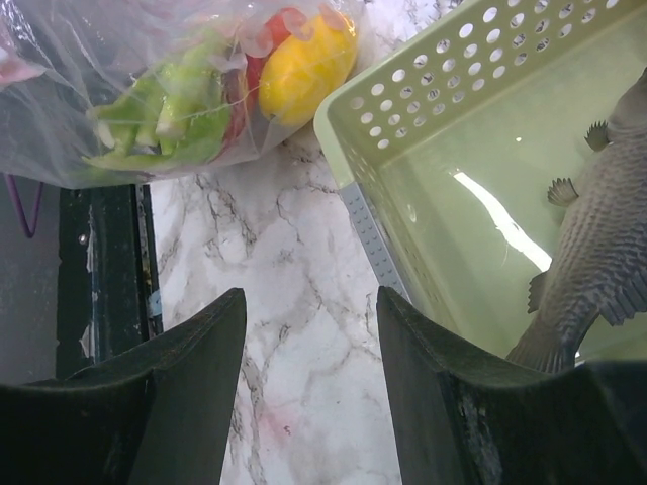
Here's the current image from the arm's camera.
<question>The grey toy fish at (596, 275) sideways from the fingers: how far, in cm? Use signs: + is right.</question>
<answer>13.0</answer>
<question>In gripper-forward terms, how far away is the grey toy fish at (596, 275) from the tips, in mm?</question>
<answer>23</answer>
